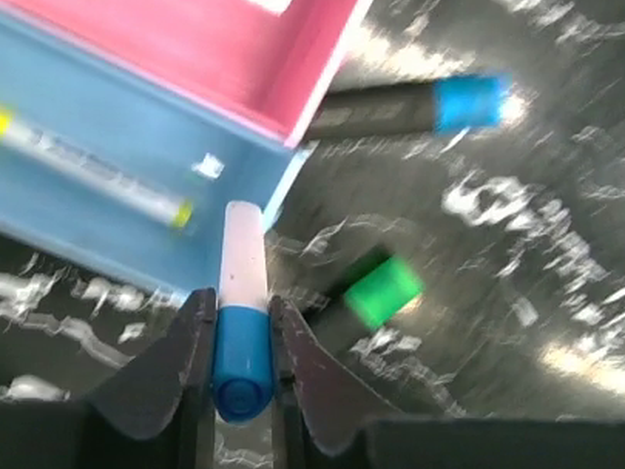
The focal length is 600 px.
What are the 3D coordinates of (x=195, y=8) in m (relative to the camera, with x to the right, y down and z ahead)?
(-0.053, -0.102, 0.264)

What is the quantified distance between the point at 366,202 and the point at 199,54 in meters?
0.112

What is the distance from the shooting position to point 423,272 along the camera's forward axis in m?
0.333

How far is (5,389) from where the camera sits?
30.9cm

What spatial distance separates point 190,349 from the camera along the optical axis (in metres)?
0.102

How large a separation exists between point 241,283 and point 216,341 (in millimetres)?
30

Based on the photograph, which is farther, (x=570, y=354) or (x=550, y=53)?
(x=570, y=354)

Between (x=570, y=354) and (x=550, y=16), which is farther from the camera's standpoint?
(x=570, y=354)

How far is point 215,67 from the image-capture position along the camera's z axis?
0.274m

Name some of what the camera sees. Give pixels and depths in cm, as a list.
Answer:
- yellow-capped marker (60,153): 26.7 cm

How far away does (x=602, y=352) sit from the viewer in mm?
373

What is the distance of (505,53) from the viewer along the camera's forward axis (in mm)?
304

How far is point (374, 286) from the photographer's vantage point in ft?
1.030

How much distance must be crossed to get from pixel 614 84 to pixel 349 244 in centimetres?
15.8

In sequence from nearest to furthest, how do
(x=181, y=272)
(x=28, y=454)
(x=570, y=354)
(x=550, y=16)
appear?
(x=28, y=454) < (x=181, y=272) < (x=550, y=16) < (x=570, y=354)

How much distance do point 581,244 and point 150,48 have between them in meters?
0.252

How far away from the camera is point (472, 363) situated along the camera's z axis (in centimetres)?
35.8

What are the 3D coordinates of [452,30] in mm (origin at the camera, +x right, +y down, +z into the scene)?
(67, -99, 295)
